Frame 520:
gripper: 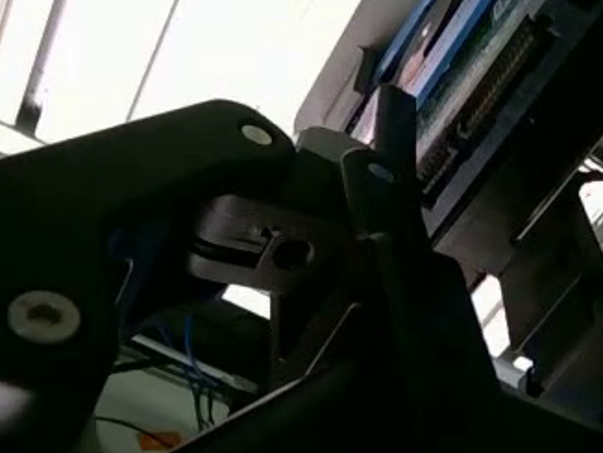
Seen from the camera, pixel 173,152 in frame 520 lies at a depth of 100 mm.
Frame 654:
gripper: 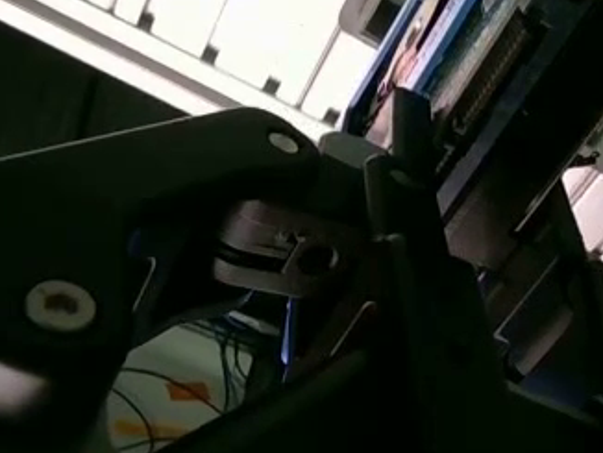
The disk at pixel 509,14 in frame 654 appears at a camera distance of 132 mm.
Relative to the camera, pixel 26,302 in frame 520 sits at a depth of 72 mm.
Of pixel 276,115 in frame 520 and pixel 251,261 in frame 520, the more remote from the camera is pixel 276,115 in frame 520.
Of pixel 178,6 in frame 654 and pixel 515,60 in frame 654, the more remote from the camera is pixel 178,6 in frame 654.
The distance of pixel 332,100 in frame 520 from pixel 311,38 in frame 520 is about 24 mm.
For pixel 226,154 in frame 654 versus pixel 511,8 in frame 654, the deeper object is pixel 511,8 in frame 654.
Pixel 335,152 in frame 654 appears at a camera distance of 125 mm.
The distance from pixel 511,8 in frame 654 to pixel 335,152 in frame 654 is 44 mm.
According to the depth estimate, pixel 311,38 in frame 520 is 275 mm from the camera.
